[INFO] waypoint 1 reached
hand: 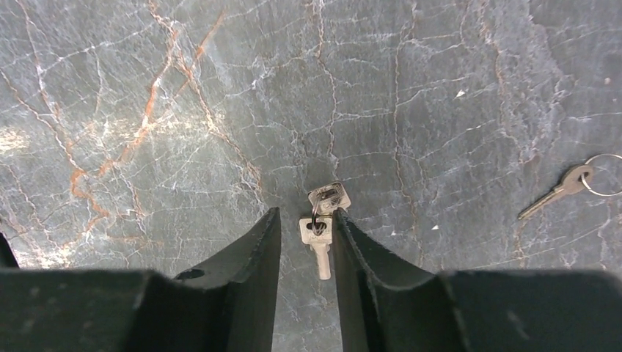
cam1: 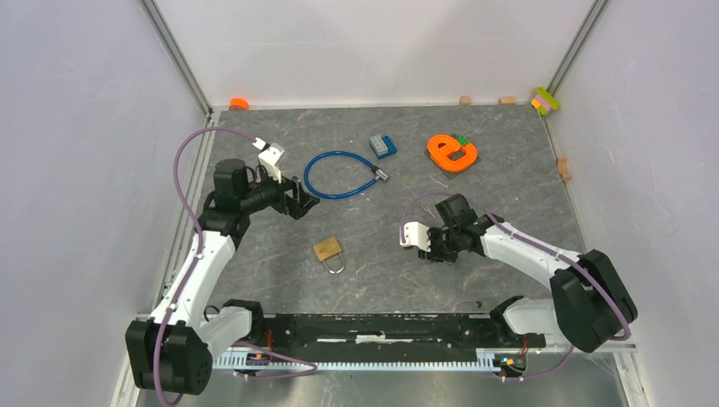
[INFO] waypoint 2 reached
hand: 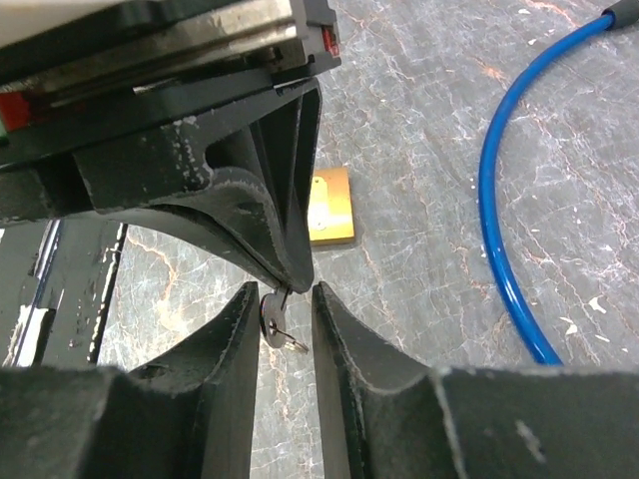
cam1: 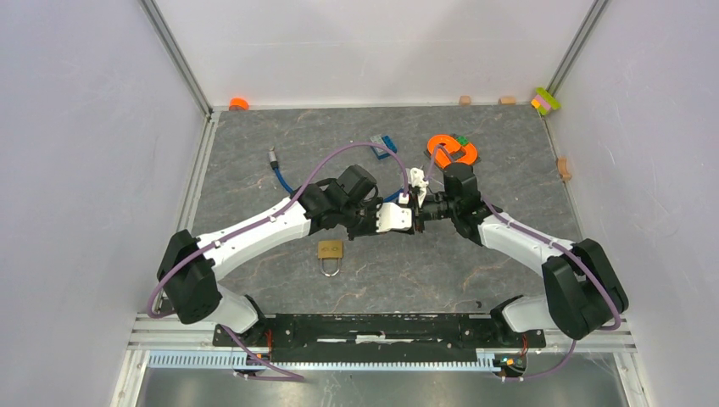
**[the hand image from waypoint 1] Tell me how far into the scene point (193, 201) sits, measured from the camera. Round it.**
15 cm

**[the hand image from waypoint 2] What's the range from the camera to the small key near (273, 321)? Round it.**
15 cm

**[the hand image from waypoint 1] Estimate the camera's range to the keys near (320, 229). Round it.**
16 cm

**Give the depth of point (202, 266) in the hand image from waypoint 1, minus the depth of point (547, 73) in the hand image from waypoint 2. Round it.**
-32 cm

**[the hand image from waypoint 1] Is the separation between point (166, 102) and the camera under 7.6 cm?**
Nope

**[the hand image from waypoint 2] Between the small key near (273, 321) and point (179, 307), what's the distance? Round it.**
19 cm

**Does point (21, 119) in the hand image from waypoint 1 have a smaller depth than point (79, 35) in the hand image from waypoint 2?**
Nope

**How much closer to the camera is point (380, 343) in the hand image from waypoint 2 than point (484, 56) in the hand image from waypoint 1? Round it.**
5 cm

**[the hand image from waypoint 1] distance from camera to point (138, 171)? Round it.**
15 cm

